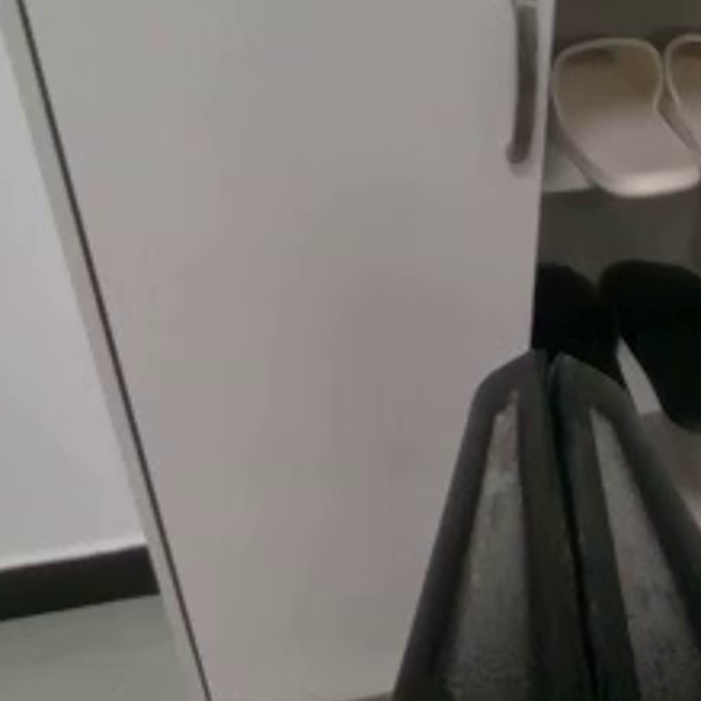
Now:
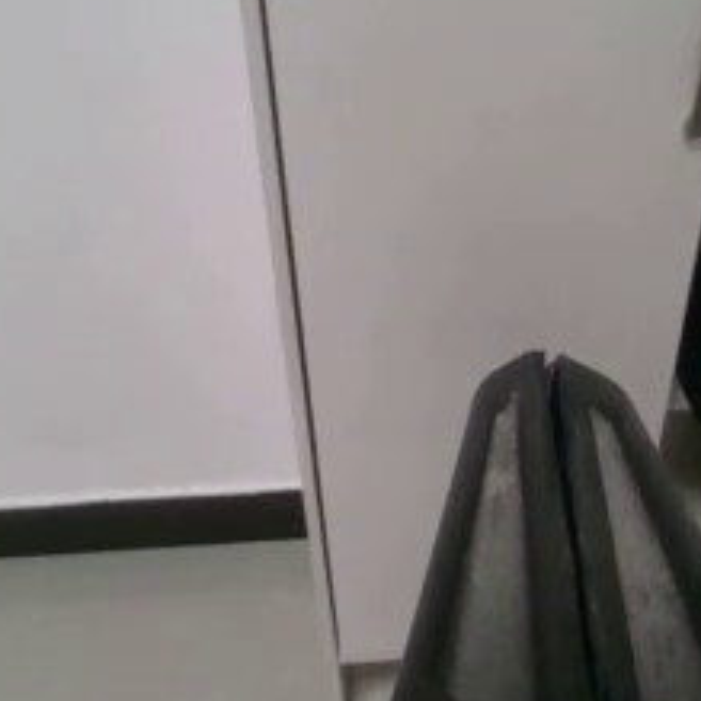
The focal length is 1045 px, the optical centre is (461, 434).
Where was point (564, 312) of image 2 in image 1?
[407, 341]
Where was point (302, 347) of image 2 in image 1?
[127, 411]
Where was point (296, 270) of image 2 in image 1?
[109, 333]
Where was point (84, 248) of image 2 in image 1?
out of view
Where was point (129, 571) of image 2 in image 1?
out of view
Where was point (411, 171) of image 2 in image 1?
[222, 218]
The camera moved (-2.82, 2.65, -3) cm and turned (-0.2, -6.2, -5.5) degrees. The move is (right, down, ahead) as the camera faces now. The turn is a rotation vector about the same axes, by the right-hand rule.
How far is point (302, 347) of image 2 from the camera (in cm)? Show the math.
In image 1: (127, 411)
Lens distortion: small
Without the rotation = (127, 411) rotated by (0.2, 6.2, 5.5) degrees = (251, 382)
Shift in x = 251 − 302 = -51 px
Pixels from centre = 251 − 461 = -210 px
Depth = (focal length × move right − pixels from centre × move ahead) ÷ shift = (1045 × (-2.82) − (-210) × (-3)) ÷ (-51) = (-2946.9 − 630) ÷ (-51) = -3576.9 ÷ (-51) = 70.1 cm
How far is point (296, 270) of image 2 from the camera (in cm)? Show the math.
In image 1: (109, 333)
Lens distortion: small
Without the rotation = (109, 333) rotated by (0.2, 6.2, 5.5) degrees = (242, 305)
Shift in x = 242 − 296 = -54 px
Pixels from centre = 242 − 461 = -219 px
Depth = (focal length × move right − pixels from centre × move ahead) ÷ shift = (1045 × (-2.82) − (-219) × (-3)) ÷ (-54) = (-2946.9 − 657) ÷ (-54) = -3603.9 ÷ (-54) = 66.7 cm
